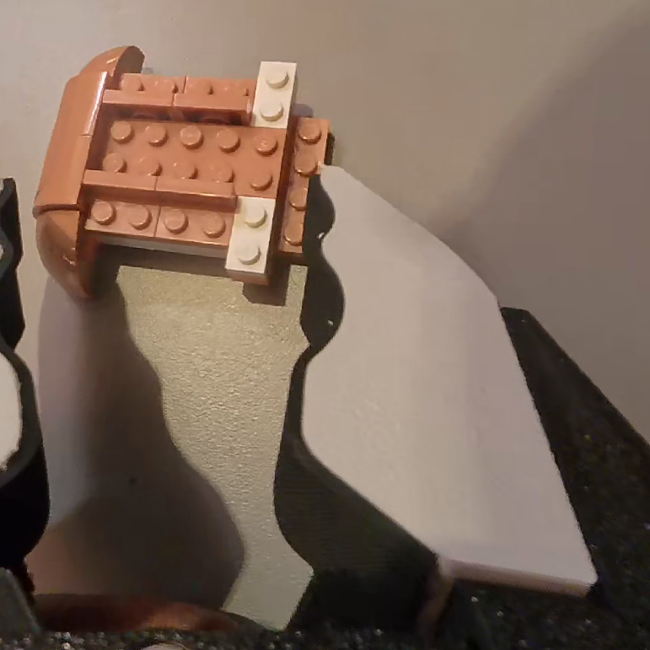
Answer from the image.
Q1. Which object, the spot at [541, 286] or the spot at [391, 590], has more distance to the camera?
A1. The spot at [541, 286]

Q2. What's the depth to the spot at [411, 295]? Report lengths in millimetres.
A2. Approximately 100mm

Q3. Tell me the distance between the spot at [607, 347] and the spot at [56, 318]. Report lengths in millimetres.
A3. Approximately 115mm

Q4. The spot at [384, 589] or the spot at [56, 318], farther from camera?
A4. The spot at [56, 318]

